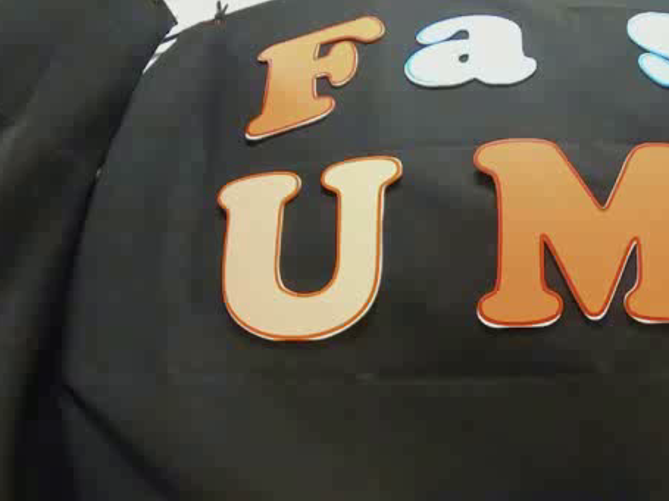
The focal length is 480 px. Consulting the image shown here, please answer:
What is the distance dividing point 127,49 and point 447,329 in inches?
41.65

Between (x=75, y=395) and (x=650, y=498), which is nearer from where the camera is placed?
(x=650, y=498)

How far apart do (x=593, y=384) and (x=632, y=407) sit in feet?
0.245

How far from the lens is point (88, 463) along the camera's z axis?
0.721m

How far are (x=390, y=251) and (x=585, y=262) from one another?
27.9cm

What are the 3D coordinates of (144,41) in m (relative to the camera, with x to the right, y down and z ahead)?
(-0.531, -0.622, 1.047)

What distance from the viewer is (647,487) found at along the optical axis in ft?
1.573

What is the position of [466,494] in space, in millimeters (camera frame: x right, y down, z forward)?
(168, 384, 551)

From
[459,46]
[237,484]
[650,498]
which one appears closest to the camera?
[650,498]

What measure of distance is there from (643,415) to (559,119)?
0.542 m

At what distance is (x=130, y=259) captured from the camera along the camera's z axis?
83.4 centimetres

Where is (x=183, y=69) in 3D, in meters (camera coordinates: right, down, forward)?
(-0.374, -0.476, 0.983)

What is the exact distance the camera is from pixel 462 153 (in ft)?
2.299

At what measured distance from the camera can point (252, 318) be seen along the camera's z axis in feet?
2.337

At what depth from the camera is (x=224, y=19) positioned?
1.002 meters

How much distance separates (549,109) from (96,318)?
0.893 m

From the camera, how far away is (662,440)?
0.491 meters

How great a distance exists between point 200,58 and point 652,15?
967mm

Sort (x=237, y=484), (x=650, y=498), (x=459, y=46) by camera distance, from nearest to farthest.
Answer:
(x=650, y=498) → (x=237, y=484) → (x=459, y=46)

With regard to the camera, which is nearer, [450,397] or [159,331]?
[450,397]

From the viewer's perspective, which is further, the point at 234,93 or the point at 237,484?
the point at 234,93

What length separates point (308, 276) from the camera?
713 millimetres

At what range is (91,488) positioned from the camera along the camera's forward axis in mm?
707
